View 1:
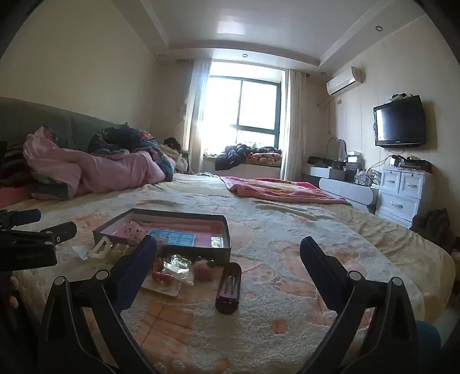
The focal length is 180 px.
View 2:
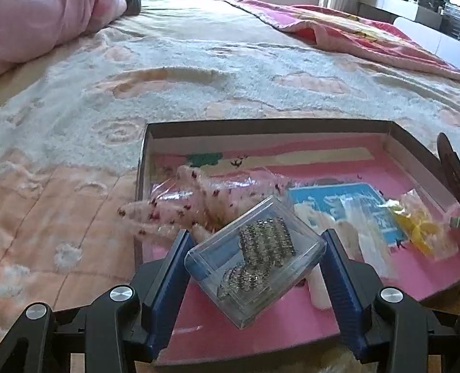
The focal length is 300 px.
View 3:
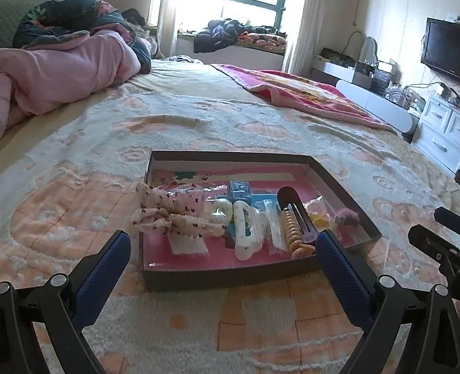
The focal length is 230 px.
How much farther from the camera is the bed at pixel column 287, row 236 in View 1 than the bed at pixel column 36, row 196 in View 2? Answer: 245 millimeters
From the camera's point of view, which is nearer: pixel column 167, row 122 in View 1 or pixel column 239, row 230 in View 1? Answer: Pixel column 239, row 230 in View 1
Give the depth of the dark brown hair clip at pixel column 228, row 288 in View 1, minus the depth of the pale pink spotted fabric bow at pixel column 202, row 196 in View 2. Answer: 41 millimeters
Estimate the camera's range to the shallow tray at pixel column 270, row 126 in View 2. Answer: Roughly 309 millimeters
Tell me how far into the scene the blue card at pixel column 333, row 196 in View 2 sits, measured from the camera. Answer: Roughly 265 millimeters
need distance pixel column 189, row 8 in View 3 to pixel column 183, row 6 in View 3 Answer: Roughly 98 millimeters
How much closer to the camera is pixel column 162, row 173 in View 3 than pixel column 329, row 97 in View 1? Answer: 2249 millimeters
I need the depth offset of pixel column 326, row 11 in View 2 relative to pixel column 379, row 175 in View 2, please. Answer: Roughly 1127 millimeters
